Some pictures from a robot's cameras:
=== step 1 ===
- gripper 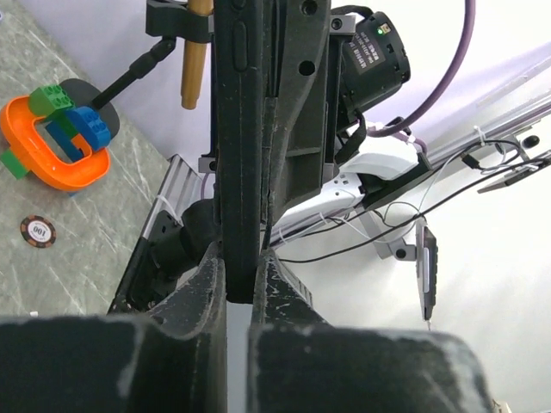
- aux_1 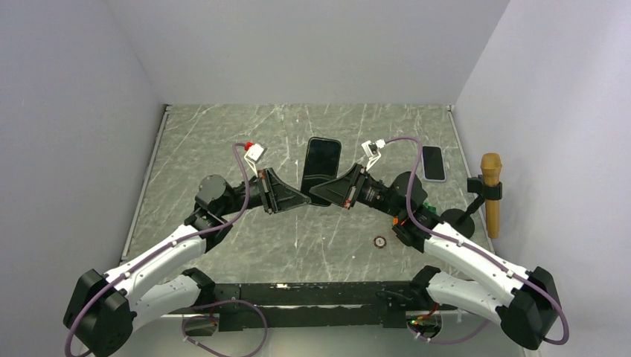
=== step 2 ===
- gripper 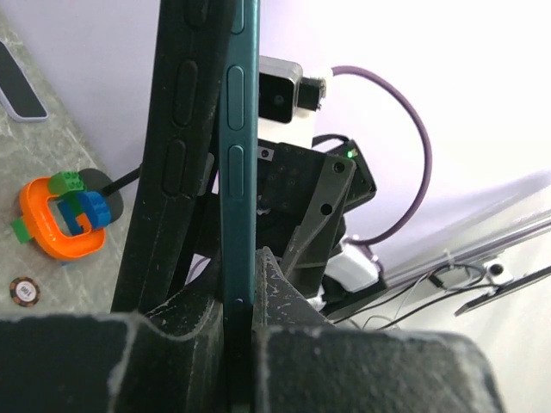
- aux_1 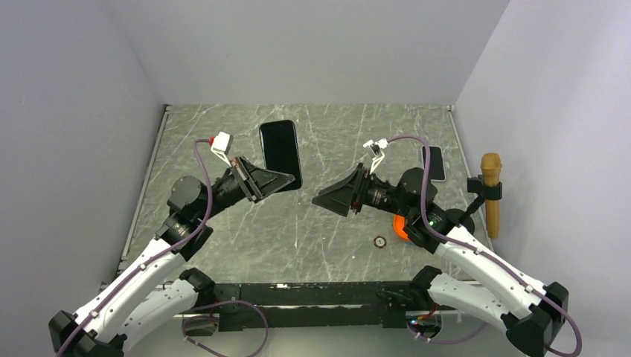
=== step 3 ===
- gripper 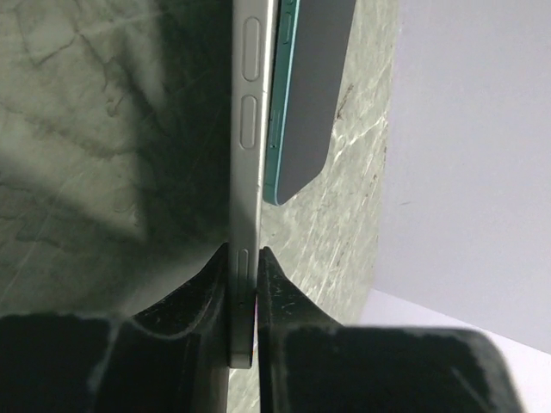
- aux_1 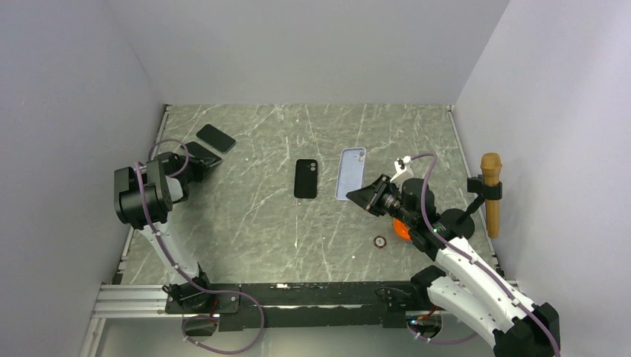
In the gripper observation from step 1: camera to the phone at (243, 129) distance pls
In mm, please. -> 103mm
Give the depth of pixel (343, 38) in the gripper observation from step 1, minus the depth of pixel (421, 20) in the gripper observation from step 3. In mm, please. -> -139mm
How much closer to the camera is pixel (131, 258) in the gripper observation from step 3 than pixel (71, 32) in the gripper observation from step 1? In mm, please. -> 510mm
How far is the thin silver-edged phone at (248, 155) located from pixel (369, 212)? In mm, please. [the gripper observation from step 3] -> 476mm
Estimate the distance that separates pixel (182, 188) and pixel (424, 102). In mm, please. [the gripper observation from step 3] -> 375mm
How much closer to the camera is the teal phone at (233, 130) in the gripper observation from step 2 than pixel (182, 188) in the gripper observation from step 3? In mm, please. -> 42mm
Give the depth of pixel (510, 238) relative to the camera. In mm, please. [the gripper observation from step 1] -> 1184mm
